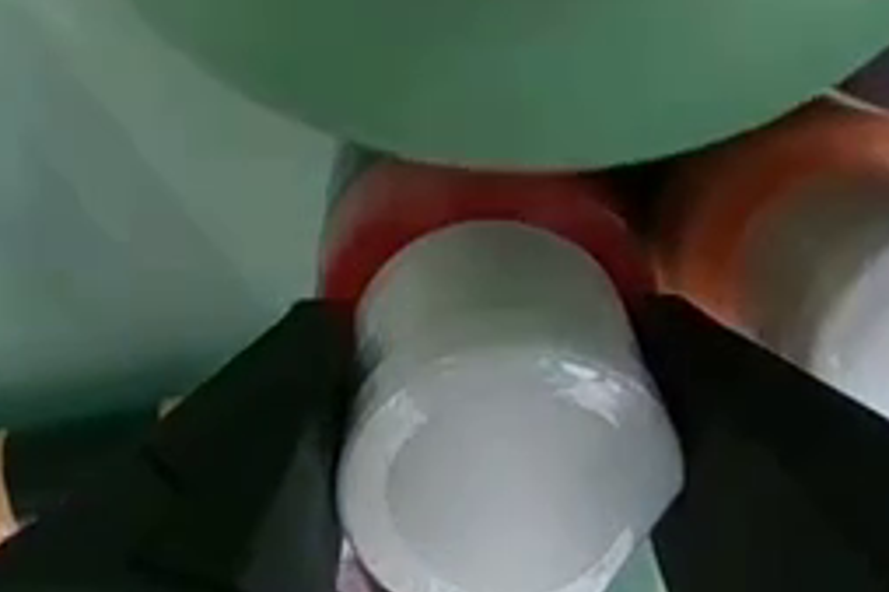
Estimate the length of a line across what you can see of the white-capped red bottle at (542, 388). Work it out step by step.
Real size ≈ 2.2 cm
Opposite edges: (356, 401), (649, 381)
Apparent size = √((649 − 356)² + (401 − 381)²) = 294 px
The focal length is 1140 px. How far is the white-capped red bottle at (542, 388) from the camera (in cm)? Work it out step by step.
Distance = focal length × real size / apparent size = 1140 × 2.2 / 294 = 8.5 cm
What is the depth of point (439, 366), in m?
0.084
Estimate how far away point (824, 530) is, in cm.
6.9
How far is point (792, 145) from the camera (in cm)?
10.9
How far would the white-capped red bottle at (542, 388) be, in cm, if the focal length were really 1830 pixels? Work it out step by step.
Distance = focal length × real size / apparent size = 1830 × 2.2 / 294 = 13.7 cm
